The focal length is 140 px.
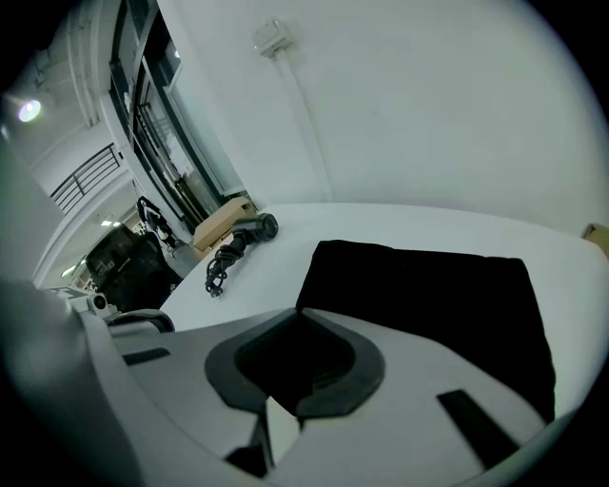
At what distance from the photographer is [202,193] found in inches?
62.15

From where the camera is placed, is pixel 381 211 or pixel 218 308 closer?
pixel 218 308

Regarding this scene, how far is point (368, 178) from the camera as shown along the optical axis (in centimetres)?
35.7

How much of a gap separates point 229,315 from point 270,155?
48.2cm

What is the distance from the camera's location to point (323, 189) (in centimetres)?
45.6

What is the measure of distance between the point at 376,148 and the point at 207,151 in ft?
4.78

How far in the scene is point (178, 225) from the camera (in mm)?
2824

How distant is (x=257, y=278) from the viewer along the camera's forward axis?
290mm

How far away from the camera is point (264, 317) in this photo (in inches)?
3.76

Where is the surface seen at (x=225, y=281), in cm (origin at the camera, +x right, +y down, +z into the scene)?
(-18.0, 10.4, 31.9)

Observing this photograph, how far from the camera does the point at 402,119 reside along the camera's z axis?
0.22 meters

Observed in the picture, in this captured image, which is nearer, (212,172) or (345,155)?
(345,155)

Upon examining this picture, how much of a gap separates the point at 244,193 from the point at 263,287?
49.44 inches

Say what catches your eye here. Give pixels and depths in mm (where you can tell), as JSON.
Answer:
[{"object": "dryer", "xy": [249, 231], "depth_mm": 355}, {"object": "bag", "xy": [428, 295]}]

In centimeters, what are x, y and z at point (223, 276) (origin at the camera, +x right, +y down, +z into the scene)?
(-17.0, 8.5, 29.5)

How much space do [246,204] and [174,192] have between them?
2499 millimetres

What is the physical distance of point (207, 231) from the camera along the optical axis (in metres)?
0.55

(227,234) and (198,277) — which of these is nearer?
(198,277)
